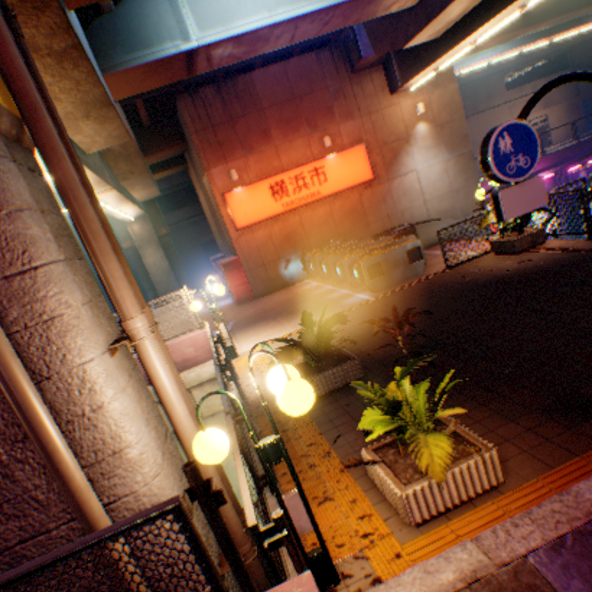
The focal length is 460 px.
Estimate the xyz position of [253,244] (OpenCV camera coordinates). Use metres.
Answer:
(-1.88, -2.17, 21.00)

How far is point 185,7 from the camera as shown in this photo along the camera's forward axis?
12.5 m

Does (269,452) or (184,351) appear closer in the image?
(269,452)

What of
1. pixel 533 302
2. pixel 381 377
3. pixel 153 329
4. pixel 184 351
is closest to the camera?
pixel 153 329

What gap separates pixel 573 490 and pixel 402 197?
1959 centimetres

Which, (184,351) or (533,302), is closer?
(533,302)

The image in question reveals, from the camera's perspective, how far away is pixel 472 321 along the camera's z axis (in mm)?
8978

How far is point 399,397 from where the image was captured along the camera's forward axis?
16.1 feet

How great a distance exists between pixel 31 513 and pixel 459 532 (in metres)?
3.67

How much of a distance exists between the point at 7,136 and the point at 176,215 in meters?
41.3

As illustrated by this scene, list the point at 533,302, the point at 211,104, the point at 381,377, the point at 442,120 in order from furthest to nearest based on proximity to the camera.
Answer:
the point at 442,120, the point at 211,104, the point at 533,302, the point at 381,377

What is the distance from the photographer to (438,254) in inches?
645

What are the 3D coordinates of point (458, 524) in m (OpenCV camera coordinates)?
(1.51, 2.13, 4.04)

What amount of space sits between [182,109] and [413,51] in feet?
30.7

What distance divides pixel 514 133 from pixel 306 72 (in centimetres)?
1816

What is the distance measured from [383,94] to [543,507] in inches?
820

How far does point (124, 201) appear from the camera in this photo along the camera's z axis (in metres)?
22.9

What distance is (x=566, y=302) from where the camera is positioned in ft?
27.1

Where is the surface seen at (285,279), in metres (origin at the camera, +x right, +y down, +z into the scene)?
(-0.48, -0.66, 21.45)

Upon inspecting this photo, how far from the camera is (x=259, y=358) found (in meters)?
11.7

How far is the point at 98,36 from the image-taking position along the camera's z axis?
39.6 ft

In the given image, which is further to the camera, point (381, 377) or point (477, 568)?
point (381, 377)

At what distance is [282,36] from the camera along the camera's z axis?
14.1m
